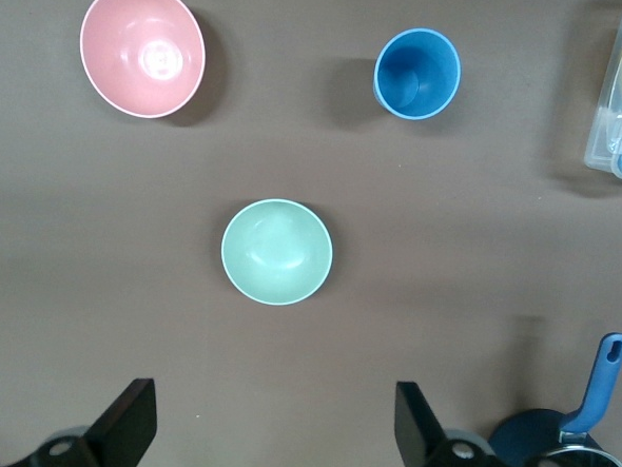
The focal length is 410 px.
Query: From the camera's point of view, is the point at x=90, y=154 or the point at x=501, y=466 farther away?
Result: the point at x=90, y=154
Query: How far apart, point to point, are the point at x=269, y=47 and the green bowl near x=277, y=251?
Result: 25.1 cm
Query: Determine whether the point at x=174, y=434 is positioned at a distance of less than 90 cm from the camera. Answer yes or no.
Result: yes
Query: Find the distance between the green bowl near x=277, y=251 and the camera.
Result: 54.2 cm
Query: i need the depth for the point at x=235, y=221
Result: 49.7 cm
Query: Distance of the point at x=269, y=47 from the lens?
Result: 48.7 cm
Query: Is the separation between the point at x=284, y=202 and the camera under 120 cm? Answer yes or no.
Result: yes
